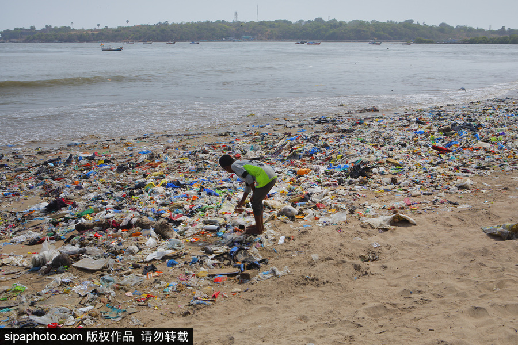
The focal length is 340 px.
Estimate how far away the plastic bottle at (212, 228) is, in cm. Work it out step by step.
Opposite edges: (202, 228), (220, 228)
Real size ≈ 25.5 cm
Size in the image = 220 - 202 = 18 px
Depth = focal length × real size / size in the image = 340 × 25.5 / 18 = 481.7 cm
